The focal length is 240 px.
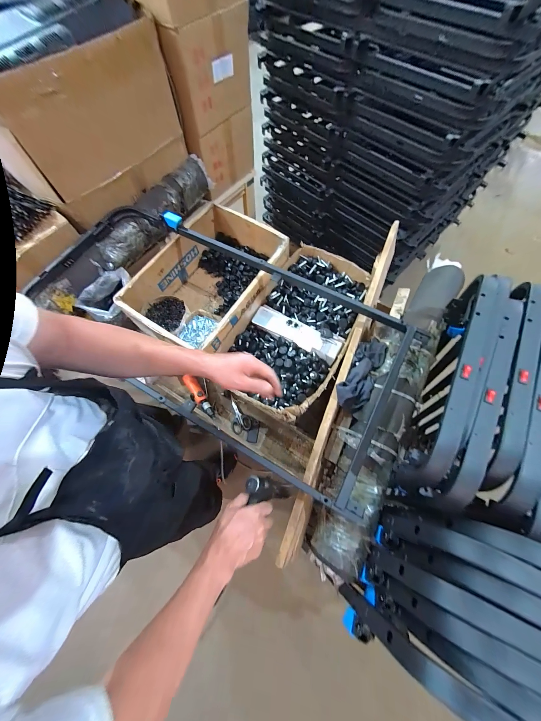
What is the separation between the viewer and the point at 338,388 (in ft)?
2.014

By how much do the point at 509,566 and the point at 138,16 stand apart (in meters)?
1.506

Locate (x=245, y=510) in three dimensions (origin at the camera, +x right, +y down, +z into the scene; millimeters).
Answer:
(-51, 303, 485)

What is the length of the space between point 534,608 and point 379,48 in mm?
1467

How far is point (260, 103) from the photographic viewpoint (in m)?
1.271

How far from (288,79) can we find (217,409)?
5.098 feet

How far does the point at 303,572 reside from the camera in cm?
119.8

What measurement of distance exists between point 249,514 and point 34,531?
358 mm

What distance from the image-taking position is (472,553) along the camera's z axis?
1.120ft

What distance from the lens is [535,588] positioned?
0.320 m

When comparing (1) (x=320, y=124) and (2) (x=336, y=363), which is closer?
(2) (x=336, y=363)

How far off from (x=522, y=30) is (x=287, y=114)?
0.966m

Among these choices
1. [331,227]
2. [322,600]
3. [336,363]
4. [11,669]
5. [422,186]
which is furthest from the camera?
[331,227]

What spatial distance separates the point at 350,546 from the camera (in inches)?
19.45

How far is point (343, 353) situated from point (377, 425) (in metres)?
0.233

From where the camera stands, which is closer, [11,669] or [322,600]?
[11,669]

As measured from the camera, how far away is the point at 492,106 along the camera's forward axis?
2.419ft

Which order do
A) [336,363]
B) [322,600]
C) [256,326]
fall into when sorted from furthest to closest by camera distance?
[322,600] > [256,326] > [336,363]

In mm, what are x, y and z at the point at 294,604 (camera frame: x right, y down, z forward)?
(108, 1122, 1113)

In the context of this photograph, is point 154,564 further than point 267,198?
No

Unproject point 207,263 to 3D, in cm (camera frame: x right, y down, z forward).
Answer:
(-26.0, -39.8, 98.0)

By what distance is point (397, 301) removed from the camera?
0.808 meters

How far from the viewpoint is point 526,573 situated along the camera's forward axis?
32.6 centimetres
